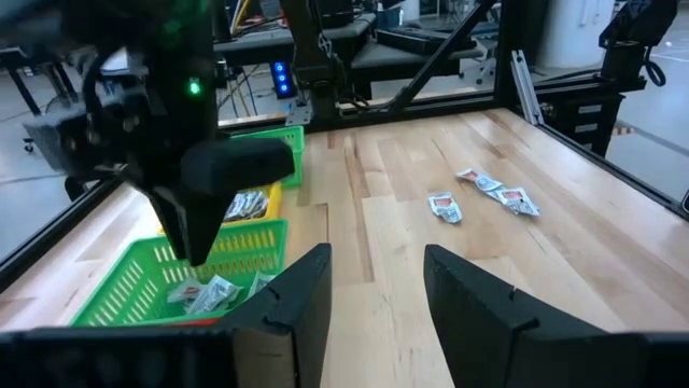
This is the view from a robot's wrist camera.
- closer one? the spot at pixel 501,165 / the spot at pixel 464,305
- The spot at pixel 464,305
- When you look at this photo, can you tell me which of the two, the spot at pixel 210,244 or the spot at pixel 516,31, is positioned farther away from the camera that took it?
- The spot at pixel 516,31
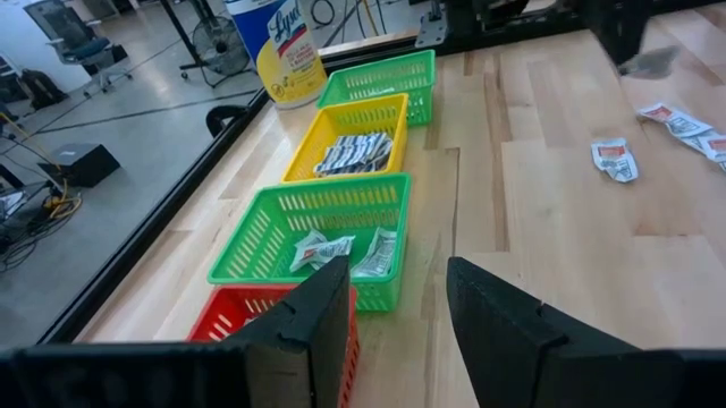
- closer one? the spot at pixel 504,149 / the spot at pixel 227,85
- The spot at pixel 504,149
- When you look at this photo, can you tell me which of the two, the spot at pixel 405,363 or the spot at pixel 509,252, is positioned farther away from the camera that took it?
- The spot at pixel 509,252
